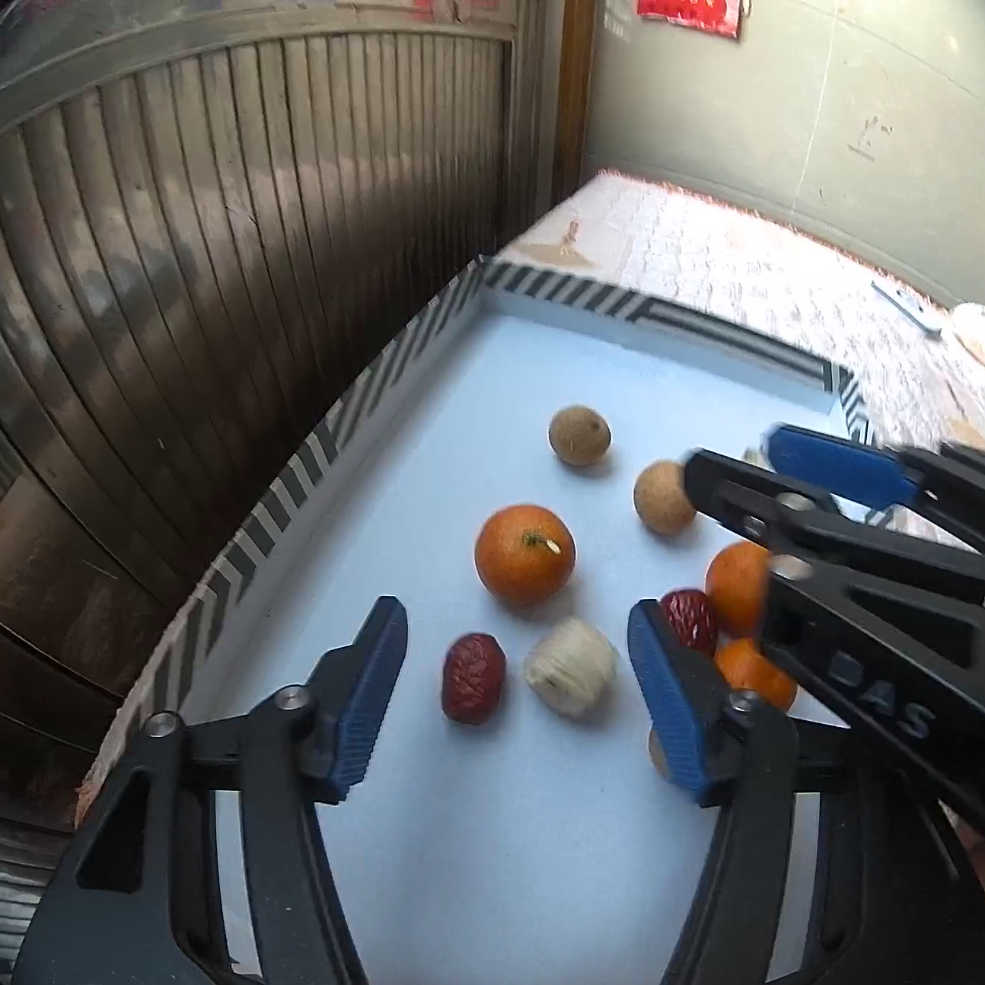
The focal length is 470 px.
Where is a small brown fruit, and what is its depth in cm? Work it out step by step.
Pixel: (578, 435)
Endpoints: (565, 408), (593, 463)
Span in the image = sqrt((593 - 565)**2 + (463 - 408)**2) = 62 px
True span ~ 2.5 cm
Depth = focal length * true span / span in the image = 470 * 2.5 / 62 = 19.0 cm
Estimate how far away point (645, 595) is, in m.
0.164
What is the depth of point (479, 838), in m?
0.114
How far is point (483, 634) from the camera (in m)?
0.139
